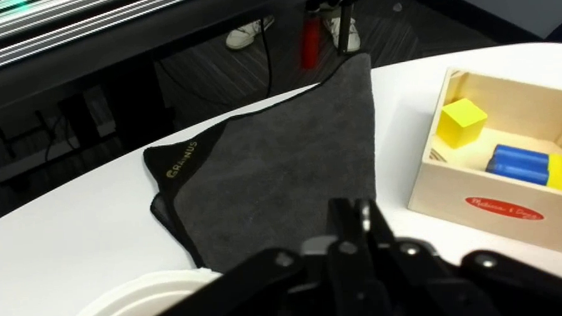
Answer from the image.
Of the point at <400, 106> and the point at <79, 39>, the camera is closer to the point at <79, 39>.
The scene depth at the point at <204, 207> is 388 mm.
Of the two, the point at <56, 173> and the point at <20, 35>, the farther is the point at <56, 173>.
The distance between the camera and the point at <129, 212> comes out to 398 mm.
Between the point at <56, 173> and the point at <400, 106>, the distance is 1263 mm.
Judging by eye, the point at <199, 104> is 1639 mm from the camera.
